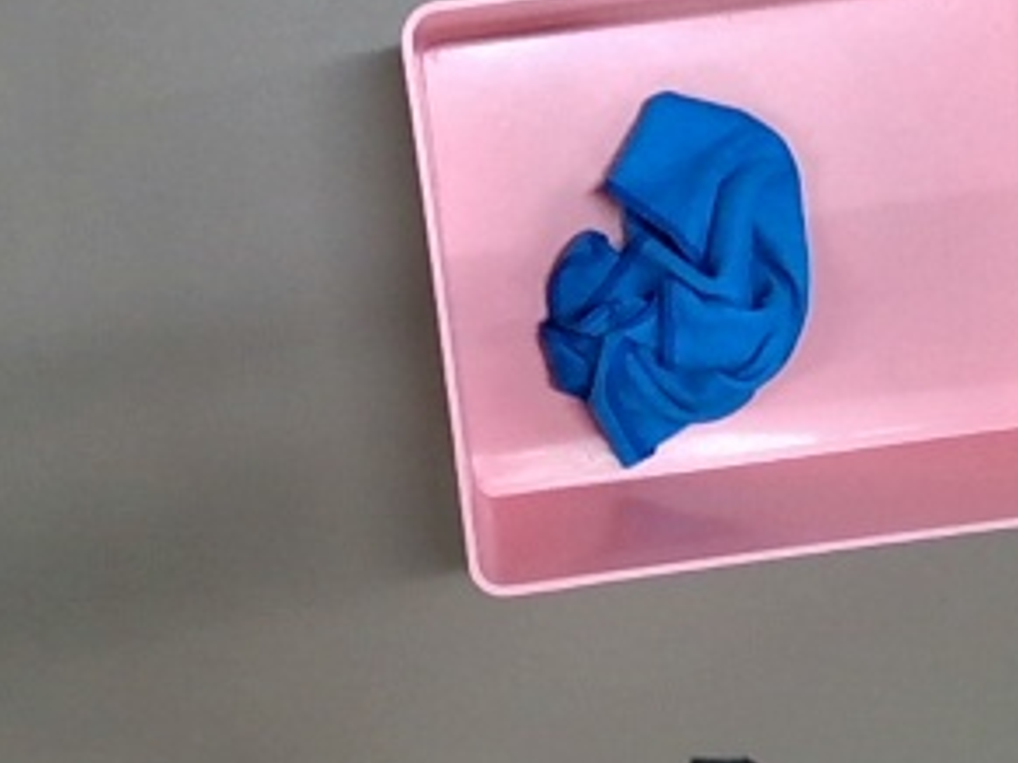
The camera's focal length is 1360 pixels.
**Sanity check: how long is the blue cloth at 669,327 really? In inches, please. Just the number.**
6.1

**What would you say the width of the blue cloth at 669,327 is? In inches, please. Just the number.**
4.2

**What's the z-distance of the pink bin at 995,106 from the camera? In inches, please. Just the number.**
24.5

